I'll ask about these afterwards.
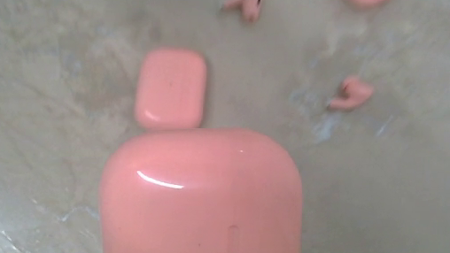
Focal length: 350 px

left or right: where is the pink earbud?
right
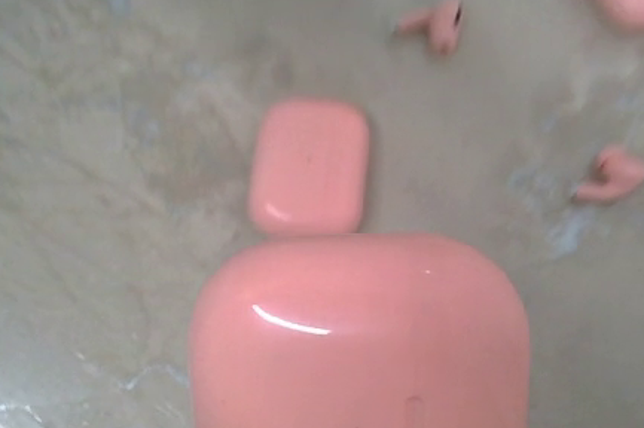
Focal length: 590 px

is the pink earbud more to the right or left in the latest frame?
right
